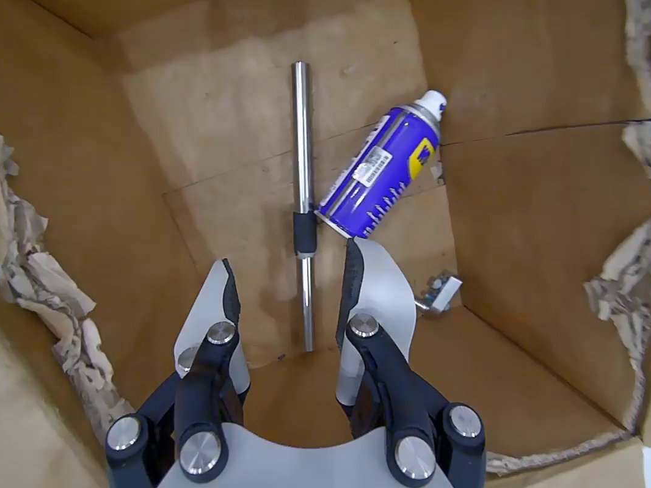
**Question:** how wide would u say the blue spray can is
(in cm)
**Answer:** 4.2 cm

**Question:** Tell me how far into the scene the blue spray can sits, measured from the camera. (in cm)
**Answer:** 19.4 cm

**Question:** What's the span of the blue spray can along its longest direction in cm?
**Answer:** 12.3 cm

